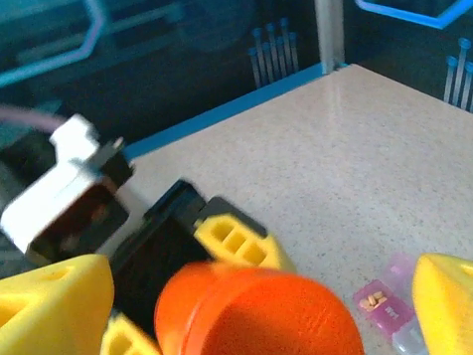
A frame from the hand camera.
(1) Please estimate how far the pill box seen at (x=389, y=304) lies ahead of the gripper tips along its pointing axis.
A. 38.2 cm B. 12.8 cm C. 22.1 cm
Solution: C
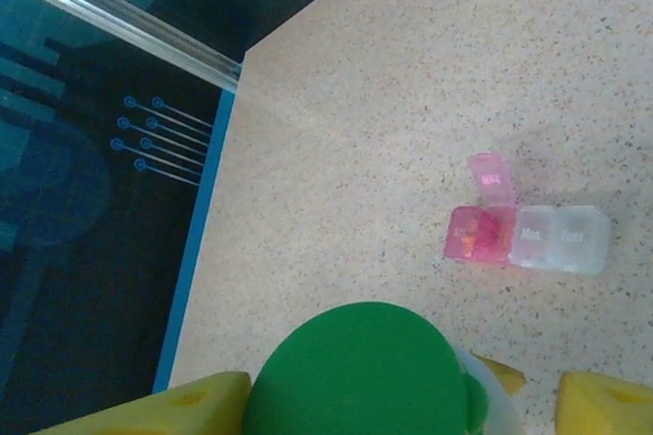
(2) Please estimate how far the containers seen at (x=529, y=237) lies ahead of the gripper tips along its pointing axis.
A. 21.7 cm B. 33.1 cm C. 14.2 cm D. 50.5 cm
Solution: A
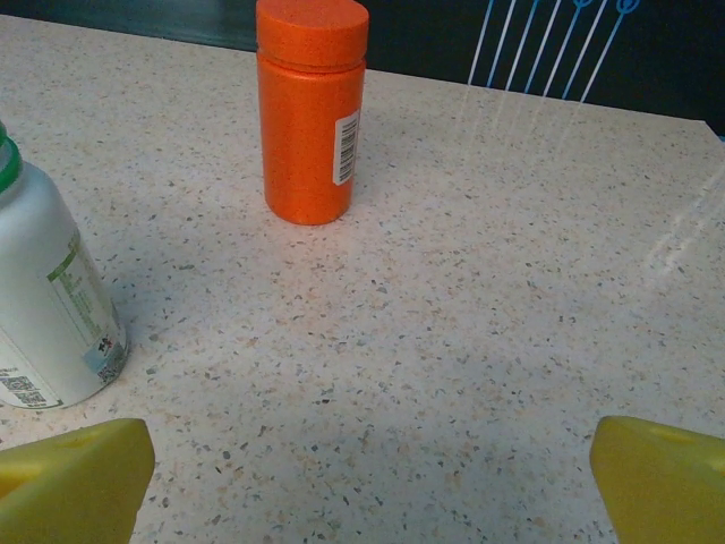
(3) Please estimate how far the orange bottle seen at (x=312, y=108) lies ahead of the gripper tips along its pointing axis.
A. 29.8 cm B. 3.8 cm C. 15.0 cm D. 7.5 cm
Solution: C
